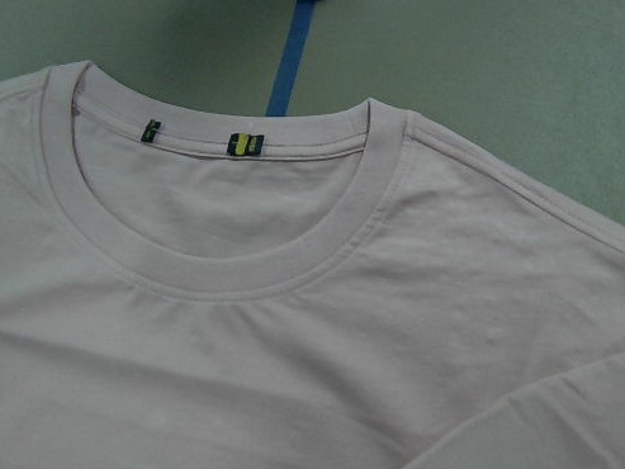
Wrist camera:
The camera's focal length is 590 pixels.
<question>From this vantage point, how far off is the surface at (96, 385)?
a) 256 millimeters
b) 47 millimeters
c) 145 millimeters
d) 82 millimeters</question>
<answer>a) 256 millimeters</answer>
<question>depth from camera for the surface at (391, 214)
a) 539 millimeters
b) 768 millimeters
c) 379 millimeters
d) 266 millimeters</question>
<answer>d) 266 millimeters</answer>
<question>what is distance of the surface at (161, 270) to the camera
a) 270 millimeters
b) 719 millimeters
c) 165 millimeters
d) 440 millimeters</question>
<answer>a) 270 millimeters</answer>
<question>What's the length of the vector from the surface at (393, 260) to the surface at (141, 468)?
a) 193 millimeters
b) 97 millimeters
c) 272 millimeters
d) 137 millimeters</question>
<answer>d) 137 millimeters</answer>
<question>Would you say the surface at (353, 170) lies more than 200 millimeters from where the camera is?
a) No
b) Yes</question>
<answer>b) Yes</answer>
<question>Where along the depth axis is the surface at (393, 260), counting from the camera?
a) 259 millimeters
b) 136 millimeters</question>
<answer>a) 259 millimeters</answer>
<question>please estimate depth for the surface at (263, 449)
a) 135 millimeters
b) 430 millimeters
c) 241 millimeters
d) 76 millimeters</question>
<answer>c) 241 millimeters</answer>
